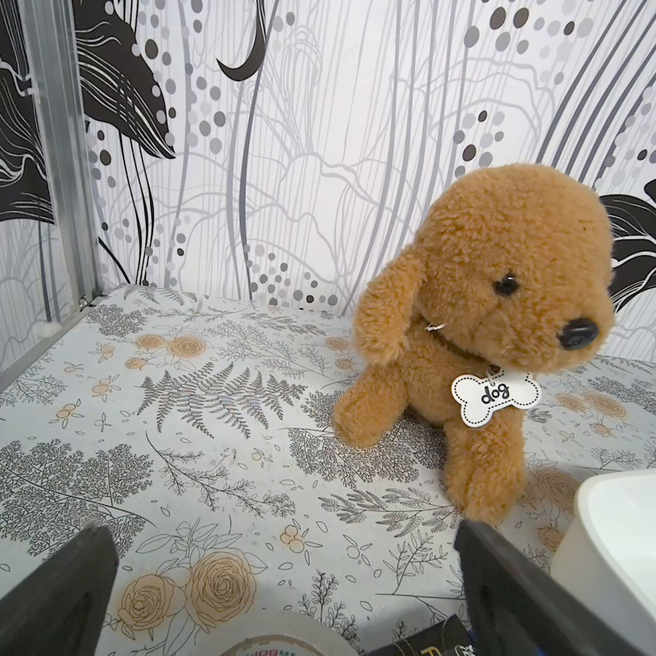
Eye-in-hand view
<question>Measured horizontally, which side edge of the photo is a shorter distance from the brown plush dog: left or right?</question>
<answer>right</answer>
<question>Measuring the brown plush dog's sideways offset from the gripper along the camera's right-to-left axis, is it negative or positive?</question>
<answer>negative</answer>
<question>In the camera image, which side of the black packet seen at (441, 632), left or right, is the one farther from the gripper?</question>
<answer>right</answer>
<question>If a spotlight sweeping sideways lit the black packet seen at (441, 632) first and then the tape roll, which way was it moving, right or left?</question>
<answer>left</answer>
